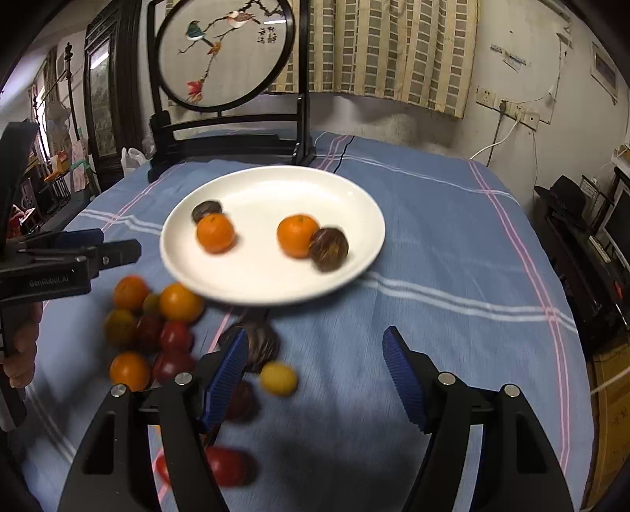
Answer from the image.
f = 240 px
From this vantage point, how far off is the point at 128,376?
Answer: 13.1 cm
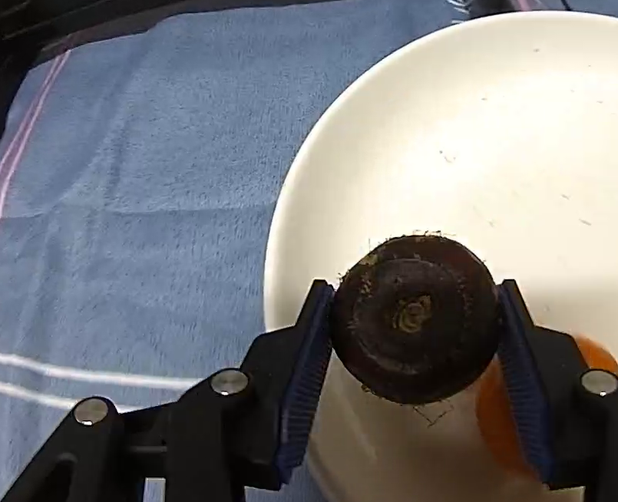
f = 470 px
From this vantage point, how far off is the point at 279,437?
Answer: 7.7 cm
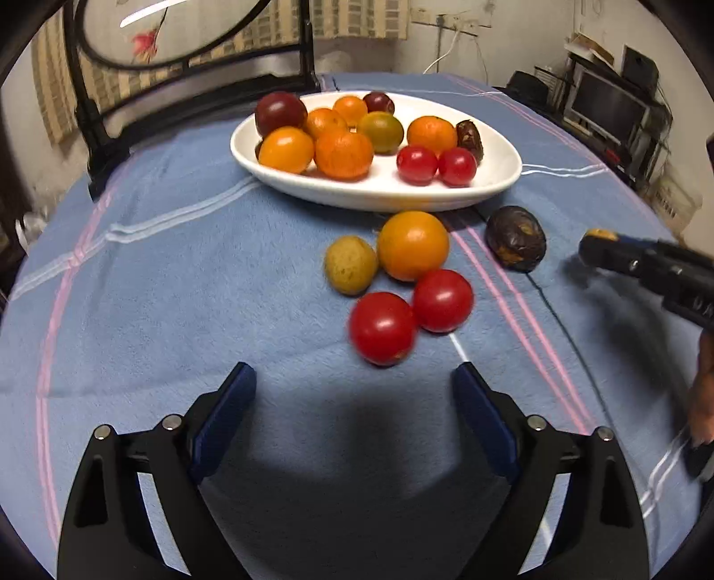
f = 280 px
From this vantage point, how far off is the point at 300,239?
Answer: 16.1 cm
